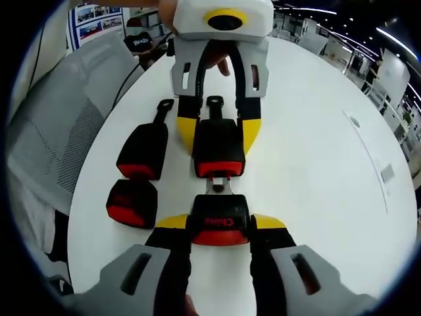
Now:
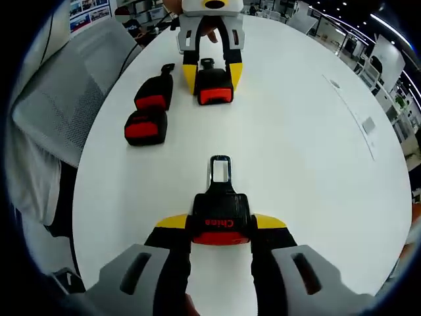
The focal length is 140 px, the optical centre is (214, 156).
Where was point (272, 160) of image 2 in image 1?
hidden
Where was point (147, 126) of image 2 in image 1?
[131, 214]
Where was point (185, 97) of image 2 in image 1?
[182, 155]
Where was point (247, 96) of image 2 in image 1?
[261, 158]
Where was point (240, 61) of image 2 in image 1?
[258, 117]
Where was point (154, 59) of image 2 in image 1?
[153, 89]
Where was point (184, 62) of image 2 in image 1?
[179, 114]
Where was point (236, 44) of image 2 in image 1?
[255, 88]
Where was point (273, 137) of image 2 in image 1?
[288, 222]
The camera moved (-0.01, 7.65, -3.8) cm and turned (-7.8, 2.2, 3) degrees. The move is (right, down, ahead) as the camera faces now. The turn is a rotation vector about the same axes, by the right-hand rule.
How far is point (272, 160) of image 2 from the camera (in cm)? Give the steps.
Same point in image 1: hidden, so can't triangulate
Depth ≈ 16.1 cm
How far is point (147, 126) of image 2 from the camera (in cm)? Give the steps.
Same point in image 1: (131, 214)
Lens distortion: too large to triangulate
Depth ≈ 14.3 cm
